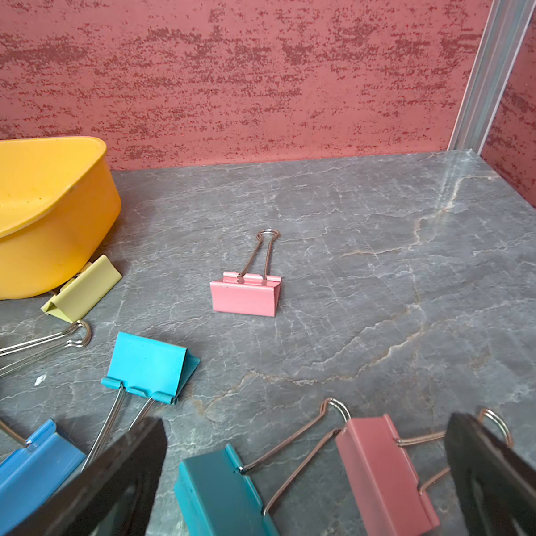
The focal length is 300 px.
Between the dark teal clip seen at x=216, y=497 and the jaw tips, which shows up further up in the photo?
The jaw tips.
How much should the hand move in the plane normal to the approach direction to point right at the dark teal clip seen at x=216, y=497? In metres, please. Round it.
Left 0.04m / down 0.07m.
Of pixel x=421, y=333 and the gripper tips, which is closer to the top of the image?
Pixel x=421, y=333.
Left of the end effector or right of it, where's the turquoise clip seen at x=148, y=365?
Left.
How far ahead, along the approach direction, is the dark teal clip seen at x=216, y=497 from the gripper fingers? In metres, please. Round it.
0.02m.
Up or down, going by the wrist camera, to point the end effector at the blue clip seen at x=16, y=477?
Down.
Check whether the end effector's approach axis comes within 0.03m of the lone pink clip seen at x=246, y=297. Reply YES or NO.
NO.
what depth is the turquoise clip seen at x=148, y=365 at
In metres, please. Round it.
0.19m.
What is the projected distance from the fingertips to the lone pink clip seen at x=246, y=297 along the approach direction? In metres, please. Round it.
0.13m.
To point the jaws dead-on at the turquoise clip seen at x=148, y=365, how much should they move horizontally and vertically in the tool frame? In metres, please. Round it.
Left 0.10m / down 0.05m.
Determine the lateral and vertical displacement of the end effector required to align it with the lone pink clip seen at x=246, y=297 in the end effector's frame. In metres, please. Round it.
Left 0.04m / down 0.04m.
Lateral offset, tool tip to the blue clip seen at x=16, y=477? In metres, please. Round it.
Left 0.14m.
